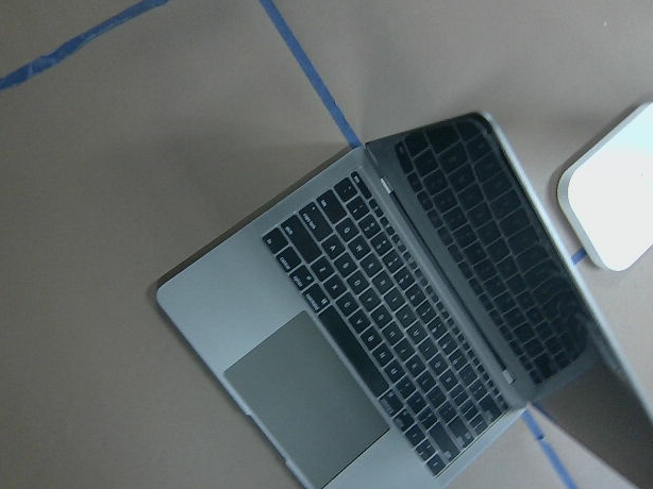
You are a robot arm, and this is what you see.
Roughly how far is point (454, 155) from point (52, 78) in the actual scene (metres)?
0.286 metres.
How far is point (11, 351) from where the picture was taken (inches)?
13.8 inches.
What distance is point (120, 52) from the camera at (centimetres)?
36.6 centimetres.
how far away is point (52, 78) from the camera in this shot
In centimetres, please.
35.2 centimetres.
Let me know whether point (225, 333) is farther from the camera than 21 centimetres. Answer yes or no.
Yes.
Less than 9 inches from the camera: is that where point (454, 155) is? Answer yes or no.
No.
